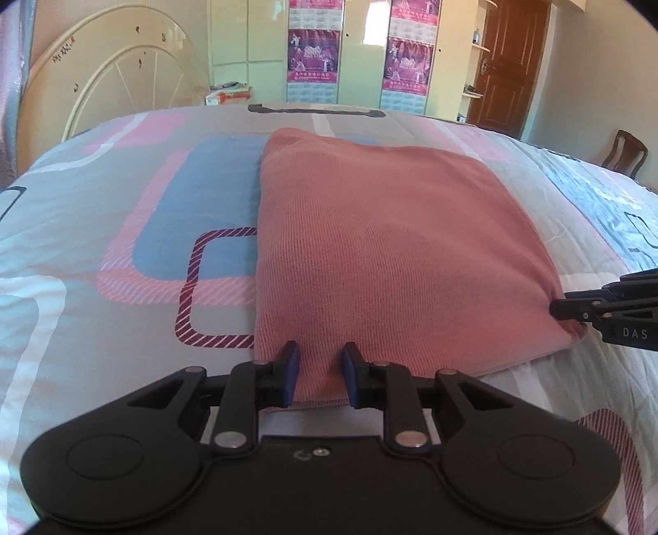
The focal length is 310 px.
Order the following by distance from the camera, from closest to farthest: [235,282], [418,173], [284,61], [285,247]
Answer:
[285,247] → [235,282] → [418,173] → [284,61]

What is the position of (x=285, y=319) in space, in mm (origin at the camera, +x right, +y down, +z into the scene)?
(-18, 20, 147)

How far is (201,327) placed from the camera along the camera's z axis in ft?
0.599

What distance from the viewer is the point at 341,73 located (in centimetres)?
202.8

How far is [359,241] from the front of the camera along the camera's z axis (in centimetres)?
18.0

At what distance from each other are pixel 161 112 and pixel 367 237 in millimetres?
530

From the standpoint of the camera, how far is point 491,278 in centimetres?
18.4

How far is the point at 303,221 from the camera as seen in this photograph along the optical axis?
18.8 cm

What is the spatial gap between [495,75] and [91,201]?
3.519 meters

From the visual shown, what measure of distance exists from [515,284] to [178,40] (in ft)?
6.266

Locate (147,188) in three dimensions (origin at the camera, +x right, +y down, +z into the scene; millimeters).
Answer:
(-193, -99, 287)

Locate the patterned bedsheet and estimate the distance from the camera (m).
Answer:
[123, 231], 0.235 m

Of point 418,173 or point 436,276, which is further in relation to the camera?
point 418,173

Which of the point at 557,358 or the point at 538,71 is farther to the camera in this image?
the point at 538,71

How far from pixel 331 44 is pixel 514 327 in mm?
2480

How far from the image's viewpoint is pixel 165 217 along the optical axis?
0.255 metres

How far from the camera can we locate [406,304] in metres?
0.166

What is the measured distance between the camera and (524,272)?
197 mm

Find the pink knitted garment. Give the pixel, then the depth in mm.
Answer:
[391,231], 189 mm
